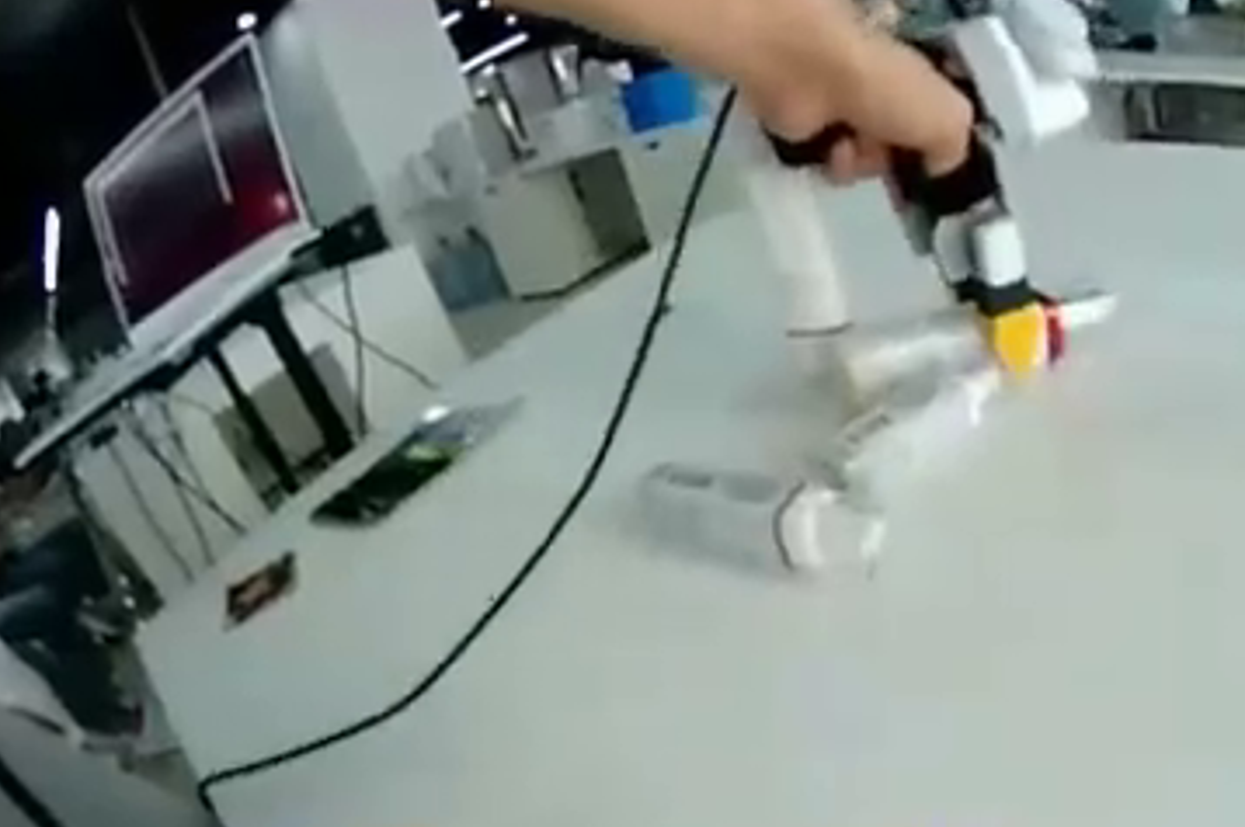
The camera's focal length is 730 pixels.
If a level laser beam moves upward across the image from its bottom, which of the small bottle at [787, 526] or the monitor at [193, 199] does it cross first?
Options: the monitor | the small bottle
the small bottle
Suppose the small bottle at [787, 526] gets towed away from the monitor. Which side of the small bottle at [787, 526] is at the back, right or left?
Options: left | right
left
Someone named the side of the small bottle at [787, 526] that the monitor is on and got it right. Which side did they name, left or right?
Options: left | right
left
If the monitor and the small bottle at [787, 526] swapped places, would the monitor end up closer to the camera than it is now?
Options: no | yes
yes
